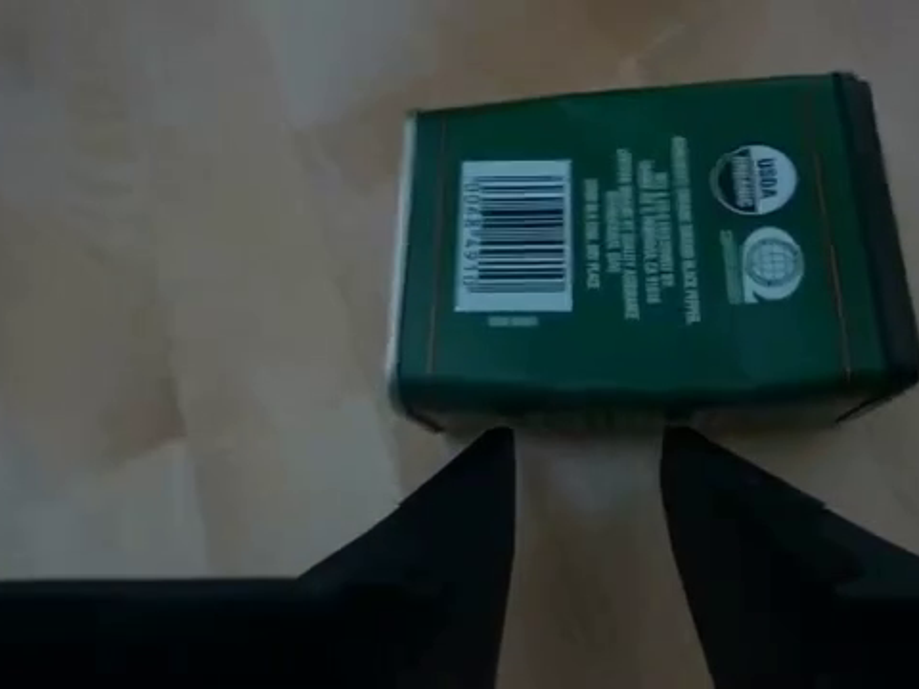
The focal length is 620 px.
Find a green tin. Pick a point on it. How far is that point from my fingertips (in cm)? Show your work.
Where the fingertips would meet: at (590, 453), depth ≈ 10.9 cm
Green tin: at (650, 261), depth ≈ 10.0 cm
Ahead = object depth − fingertip depth = 10.0 − 10.9 = -0.9 cm
Right of the fingertips ≈ 0.9 cm
Down from the fingertips ≈ -3.2 cm
Straight-line distance = √(ahead² + right² + down²) = √((-0.9)² + 0.9² + (-3.2)²) = 3.4 cm
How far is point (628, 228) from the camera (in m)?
0.102
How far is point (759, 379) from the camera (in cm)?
9.2
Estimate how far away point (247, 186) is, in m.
0.156
